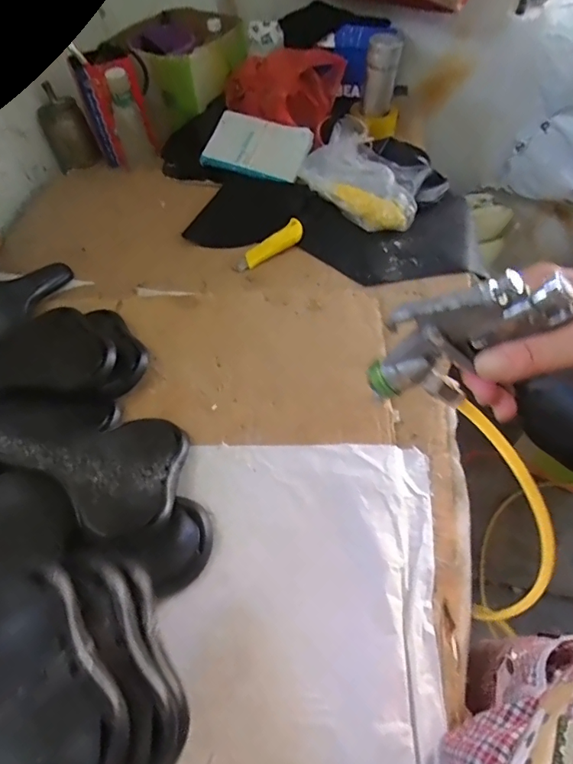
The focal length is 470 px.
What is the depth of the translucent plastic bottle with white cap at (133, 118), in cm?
96.6
